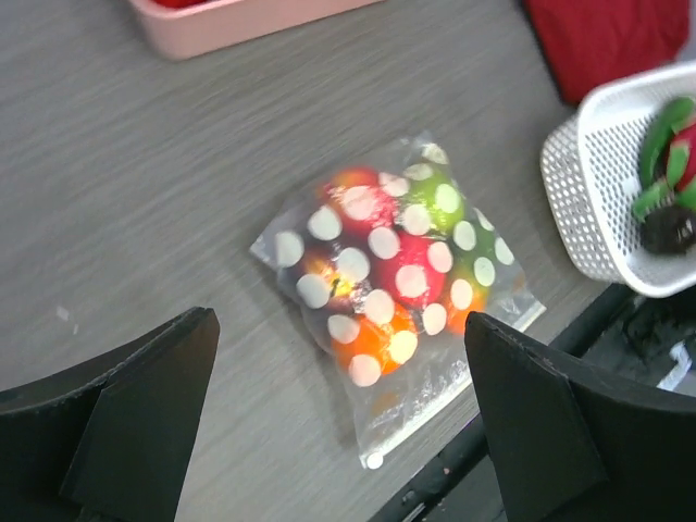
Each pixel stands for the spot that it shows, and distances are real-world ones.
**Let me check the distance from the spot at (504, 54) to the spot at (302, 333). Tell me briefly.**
Roughly 431 mm.

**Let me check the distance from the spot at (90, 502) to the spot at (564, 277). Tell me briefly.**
Roughly 555 mm.

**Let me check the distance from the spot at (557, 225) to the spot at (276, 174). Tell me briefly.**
Roughly 342 mm.

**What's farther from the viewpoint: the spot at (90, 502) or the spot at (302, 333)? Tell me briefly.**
The spot at (302, 333) is further away.

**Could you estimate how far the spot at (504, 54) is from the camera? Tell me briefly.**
Roughly 541 mm.

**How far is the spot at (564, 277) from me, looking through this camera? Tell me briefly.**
That's 531 mm.

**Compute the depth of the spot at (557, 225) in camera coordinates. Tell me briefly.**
Its depth is about 519 mm.

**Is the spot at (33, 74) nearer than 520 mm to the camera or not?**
yes

